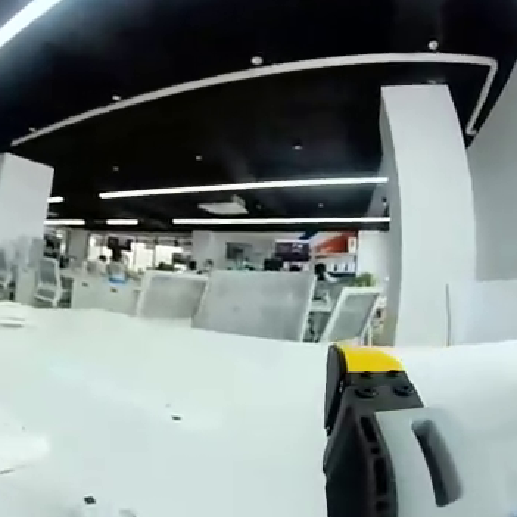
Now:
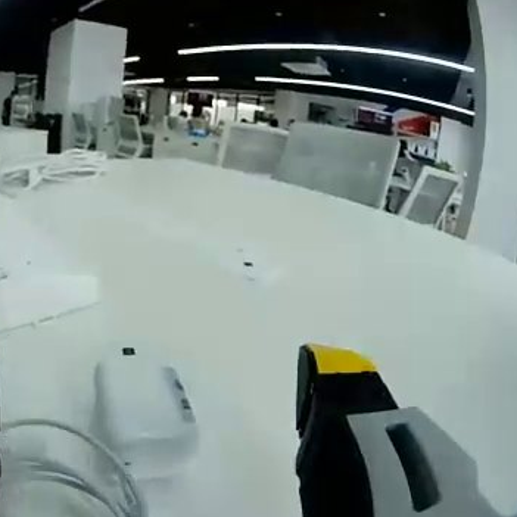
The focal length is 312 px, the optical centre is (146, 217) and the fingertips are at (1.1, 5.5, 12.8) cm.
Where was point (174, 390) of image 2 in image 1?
out of view
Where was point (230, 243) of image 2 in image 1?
[160, 398]
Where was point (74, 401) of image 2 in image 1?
out of view
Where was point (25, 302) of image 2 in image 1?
out of view
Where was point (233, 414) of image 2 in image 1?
out of view
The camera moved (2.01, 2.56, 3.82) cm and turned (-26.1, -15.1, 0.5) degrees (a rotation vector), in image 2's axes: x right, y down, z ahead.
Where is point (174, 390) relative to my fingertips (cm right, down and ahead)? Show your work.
In image 1: out of view, so can't triangulate
Depth by eye ≈ 11.0 cm
Right of the camera ≈ 1.1 cm
Down from the camera ≈ 6.8 cm
Offset = (right, down, depth) − fingertips = (1.1, 6.8, 11.0) − (1.1, 5.5, 12.8) = (0.0, 1.3, -1.8) cm
Is that point where the fingertips would close? maybe
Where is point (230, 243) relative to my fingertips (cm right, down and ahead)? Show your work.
In image 1: (160, 398)
Lens distortion: too large to triangulate
Depth by eye ≈ 36.2 cm
Right of the camera ≈ 10.0 cm
Down from the camera ≈ 3.1 cm
Offset = (right, down, depth) − fingertips = (10.0, 3.1, 36.2) − (1.1, 5.5, 12.8) = (8.9, -2.4, 23.4) cm
Is that point where the fingertips would close? no
